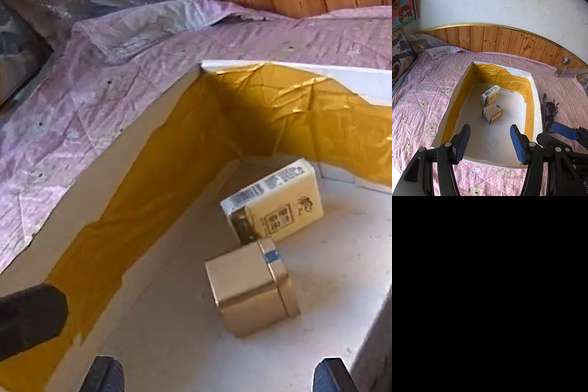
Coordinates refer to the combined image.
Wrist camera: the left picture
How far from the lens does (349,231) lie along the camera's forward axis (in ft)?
1.159

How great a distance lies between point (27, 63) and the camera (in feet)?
2.708

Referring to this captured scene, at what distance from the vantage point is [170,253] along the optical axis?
0.403 meters

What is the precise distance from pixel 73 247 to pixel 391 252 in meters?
0.238

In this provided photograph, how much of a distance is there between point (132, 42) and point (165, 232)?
1.521 ft

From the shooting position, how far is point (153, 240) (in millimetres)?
388

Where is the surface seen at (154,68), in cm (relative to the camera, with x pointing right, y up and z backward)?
(-6.4, 19.8, -69.2)

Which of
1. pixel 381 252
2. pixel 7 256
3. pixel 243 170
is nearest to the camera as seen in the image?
pixel 381 252

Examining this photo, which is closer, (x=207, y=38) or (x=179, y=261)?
(x=179, y=261)

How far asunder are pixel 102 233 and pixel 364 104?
219mm

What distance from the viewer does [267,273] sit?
295 mm

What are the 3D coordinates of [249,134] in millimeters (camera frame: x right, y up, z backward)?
(48, 58, -422)

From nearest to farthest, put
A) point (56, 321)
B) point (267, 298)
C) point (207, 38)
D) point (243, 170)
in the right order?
point (56, 321) < point (267, 298) < point (243, 170) < point (207, 38)

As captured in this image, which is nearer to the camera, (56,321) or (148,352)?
(56,321)

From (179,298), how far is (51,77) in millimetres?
548

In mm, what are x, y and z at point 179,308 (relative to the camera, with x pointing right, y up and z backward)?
(-14, -90, -358)

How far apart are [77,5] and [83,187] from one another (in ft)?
2.010

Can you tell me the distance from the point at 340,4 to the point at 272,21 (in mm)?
116

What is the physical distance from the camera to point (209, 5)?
2.394 feet

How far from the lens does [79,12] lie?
2.635 ft

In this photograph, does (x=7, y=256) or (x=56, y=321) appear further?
(x=7, y=256)

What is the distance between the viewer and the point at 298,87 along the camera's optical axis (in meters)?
0.346

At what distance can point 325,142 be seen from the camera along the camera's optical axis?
0.377 m
